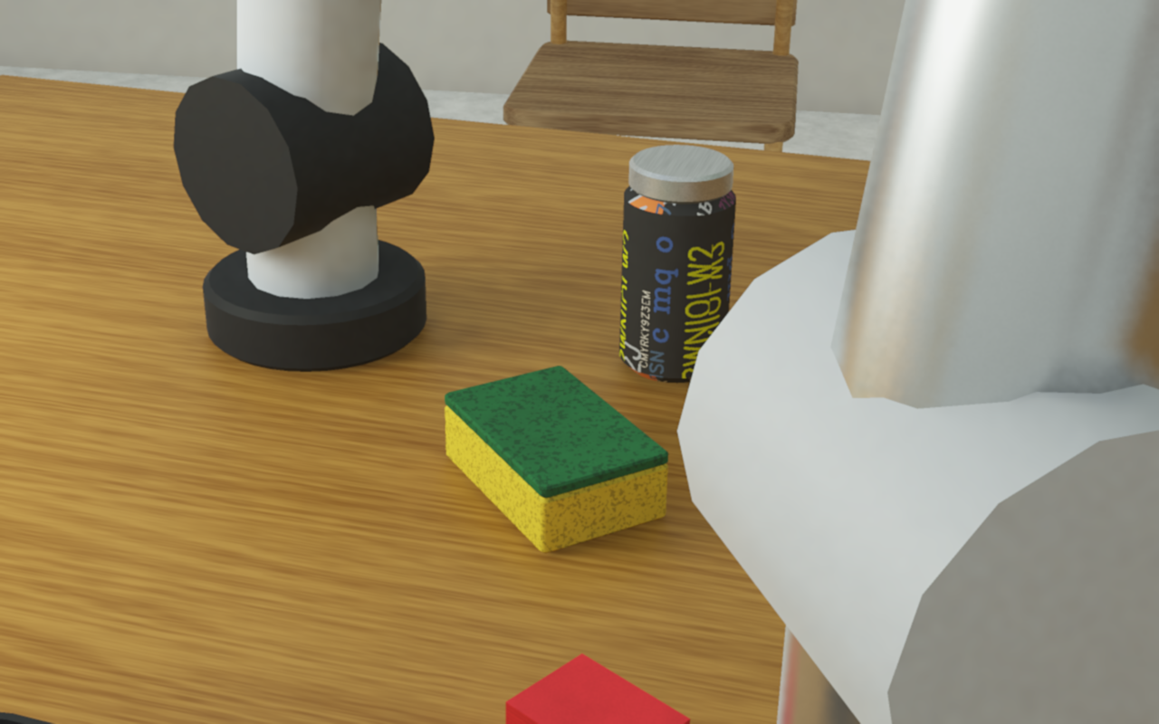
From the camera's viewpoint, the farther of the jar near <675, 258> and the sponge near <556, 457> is the jar.
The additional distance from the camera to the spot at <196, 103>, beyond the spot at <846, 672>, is 489mm.
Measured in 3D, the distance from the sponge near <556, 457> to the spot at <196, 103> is 294mm.
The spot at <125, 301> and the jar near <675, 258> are 355mm apart.
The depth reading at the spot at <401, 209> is 1092mm.
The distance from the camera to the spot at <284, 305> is 859mm.
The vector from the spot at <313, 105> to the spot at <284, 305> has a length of 116mm.
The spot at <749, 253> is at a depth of 1028mm.
